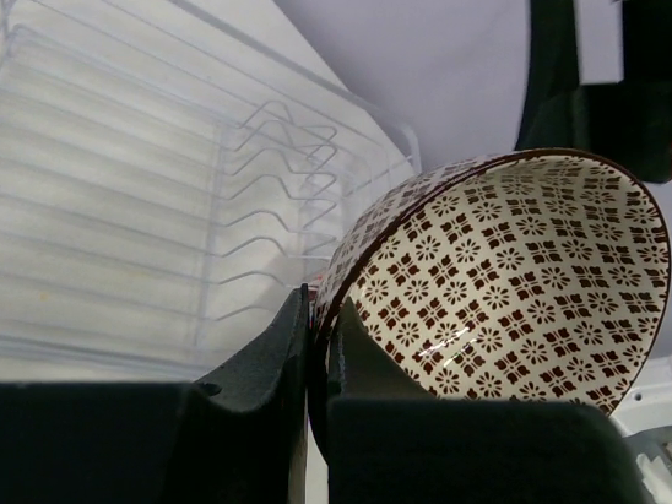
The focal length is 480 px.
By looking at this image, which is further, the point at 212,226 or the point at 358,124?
the point at 358,124

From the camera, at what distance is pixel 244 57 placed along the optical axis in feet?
1.94

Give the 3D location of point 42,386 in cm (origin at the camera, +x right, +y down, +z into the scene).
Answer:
(-2.1, 1.0, 3.4)

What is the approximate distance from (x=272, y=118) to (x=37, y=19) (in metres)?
0.25

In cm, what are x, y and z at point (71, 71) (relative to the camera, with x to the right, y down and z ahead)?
(-24.3, -16.6, 44.0)

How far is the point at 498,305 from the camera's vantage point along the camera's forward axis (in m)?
0.18

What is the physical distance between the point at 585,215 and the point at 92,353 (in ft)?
1.13

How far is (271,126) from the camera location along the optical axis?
574 millimetres

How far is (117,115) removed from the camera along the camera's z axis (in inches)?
17.77

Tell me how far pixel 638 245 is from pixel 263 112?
0.49m

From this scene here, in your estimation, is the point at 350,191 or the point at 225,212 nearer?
the point at 225,212

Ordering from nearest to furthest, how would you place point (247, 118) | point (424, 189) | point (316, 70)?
1. point (424, 189)
2. point (247, 118)
3. point (316, 70)

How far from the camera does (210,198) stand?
48.0 cm

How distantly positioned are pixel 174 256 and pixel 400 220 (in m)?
0.36

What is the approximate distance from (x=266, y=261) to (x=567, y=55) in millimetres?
339

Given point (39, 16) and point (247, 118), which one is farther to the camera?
point (247, 118)

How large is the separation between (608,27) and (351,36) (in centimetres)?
33.7

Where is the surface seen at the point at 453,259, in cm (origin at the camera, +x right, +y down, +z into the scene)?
(4.3, 0.3, 17.5)

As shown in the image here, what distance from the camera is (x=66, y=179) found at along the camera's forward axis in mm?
399

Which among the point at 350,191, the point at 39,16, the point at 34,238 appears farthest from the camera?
the point at 350,191

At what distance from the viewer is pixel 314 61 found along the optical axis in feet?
2.24

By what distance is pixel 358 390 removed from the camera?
76 mm

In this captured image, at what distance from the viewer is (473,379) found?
17.9 centimetres
